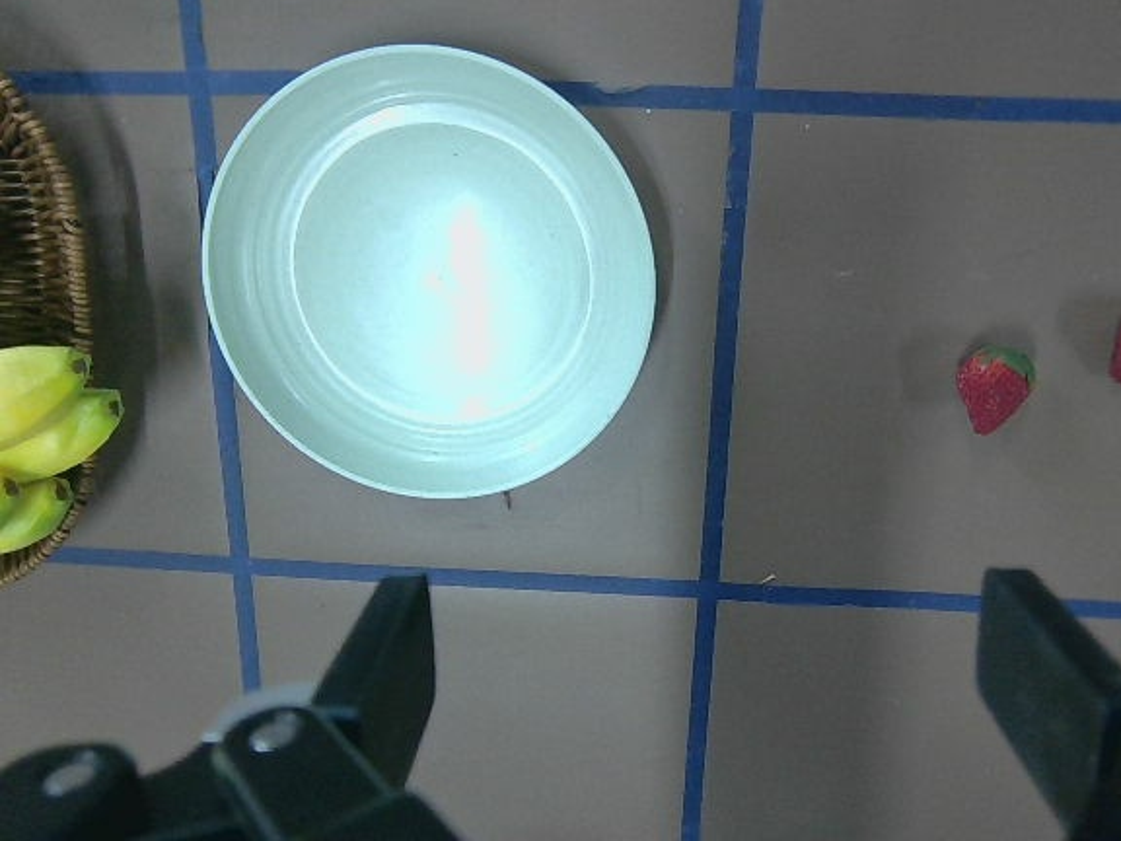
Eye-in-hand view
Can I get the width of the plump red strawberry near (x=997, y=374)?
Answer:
3.3 centimetres.
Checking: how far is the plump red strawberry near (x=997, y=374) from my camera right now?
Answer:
39.4 centimetres.
